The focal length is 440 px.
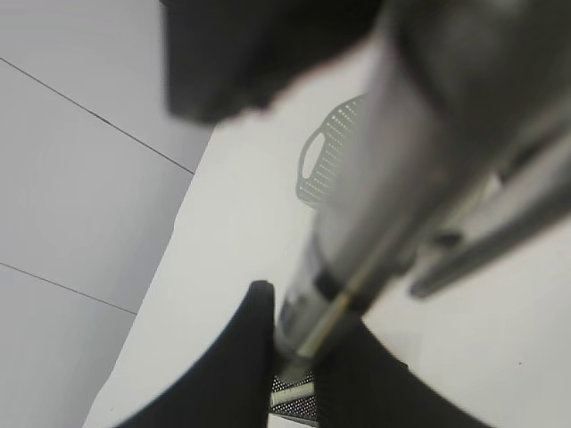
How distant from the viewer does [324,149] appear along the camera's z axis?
567 millimetres

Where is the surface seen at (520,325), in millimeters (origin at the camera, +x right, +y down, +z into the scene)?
(193, 104, 364)

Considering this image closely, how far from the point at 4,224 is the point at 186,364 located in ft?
1.46

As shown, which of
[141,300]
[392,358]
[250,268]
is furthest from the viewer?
[141,300]

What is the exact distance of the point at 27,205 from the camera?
0.85 meters

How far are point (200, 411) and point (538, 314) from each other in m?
0.37

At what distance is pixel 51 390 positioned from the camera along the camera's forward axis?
84.4 cm

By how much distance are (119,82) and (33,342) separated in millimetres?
571

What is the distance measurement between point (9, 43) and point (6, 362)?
0.61 meters

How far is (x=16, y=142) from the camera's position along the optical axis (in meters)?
0.85

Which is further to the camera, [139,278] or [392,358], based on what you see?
[139,278]

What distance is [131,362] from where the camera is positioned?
2.721 feet

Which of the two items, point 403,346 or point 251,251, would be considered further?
point 251,251

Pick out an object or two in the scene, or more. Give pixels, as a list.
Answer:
- silver-and-white pen (357, 259)

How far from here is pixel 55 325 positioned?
861mm

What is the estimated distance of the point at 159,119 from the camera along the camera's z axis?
105.9 centimetres

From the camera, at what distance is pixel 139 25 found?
106.2 centimetres

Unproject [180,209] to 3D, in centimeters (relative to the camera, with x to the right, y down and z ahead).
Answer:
(-24.4, 2.6, 102.1)
